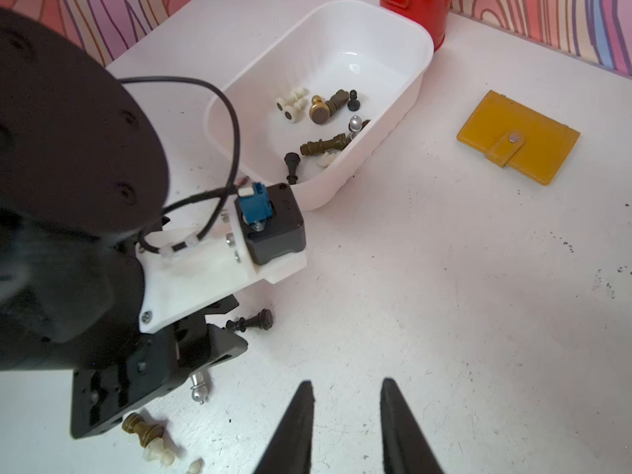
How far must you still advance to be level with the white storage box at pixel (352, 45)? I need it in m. Around 0.407 meters to go.
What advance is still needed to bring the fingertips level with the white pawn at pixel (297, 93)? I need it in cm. I'd say 36.2 centimeters.
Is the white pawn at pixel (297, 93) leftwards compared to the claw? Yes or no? yes
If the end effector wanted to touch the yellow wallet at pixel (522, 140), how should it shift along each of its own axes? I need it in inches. Using the gripper's own axes, the move from the fingertips to the yellow wallet at pixel (522, 140) is 7.3 inches to the right, 0.9 inches up and 10.3 inches forward.
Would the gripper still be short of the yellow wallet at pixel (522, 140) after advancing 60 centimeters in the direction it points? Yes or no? no
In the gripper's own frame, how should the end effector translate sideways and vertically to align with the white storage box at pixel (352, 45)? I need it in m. Move the gripper 0.001 meters to the right and 0.115 meters up.
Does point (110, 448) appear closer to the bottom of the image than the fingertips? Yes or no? Yes.
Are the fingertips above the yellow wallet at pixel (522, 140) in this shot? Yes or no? No.
